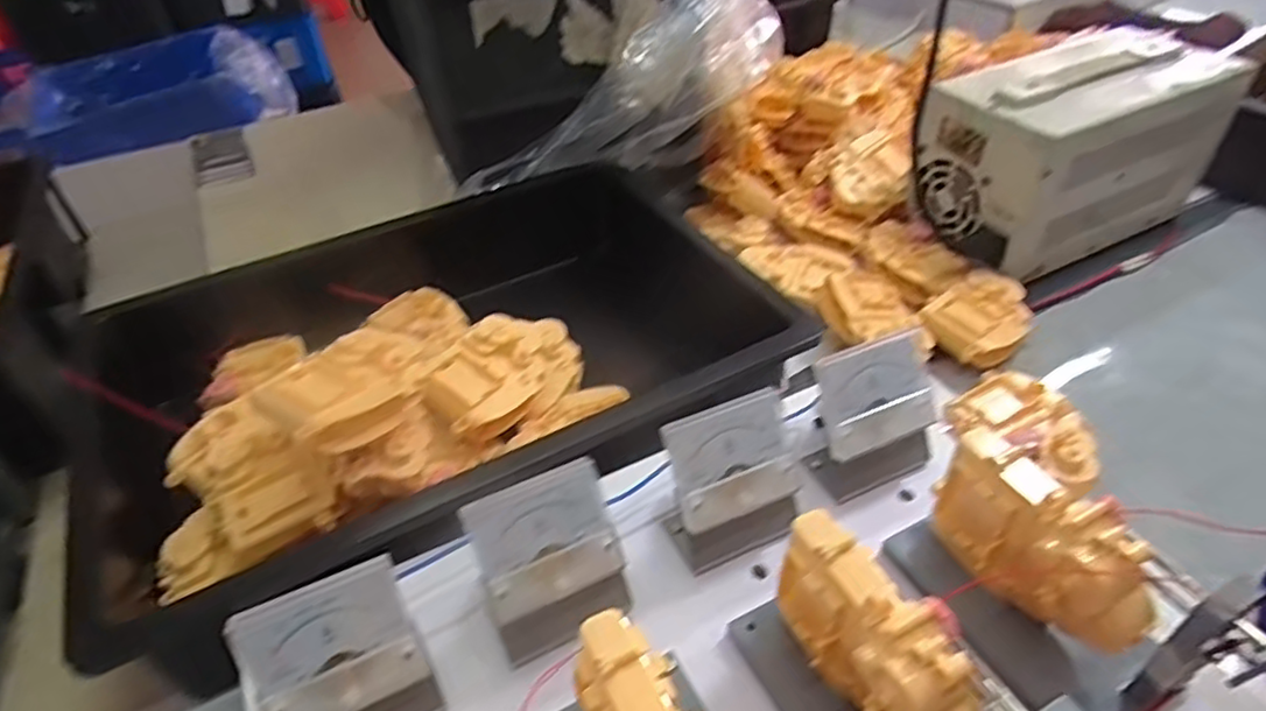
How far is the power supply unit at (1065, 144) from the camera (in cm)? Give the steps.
Edges: (916, 188), (1255, 75)
Real span ≈ 32.9 cm
Span in the image = √((1255 − 916)² + (188 − 75)²) = 357 px
Focal length ≈ 720 px
Distance = focal length × real span ÷ span in the image = 720 × 32.9 ÷ 357 = 66.4 cm
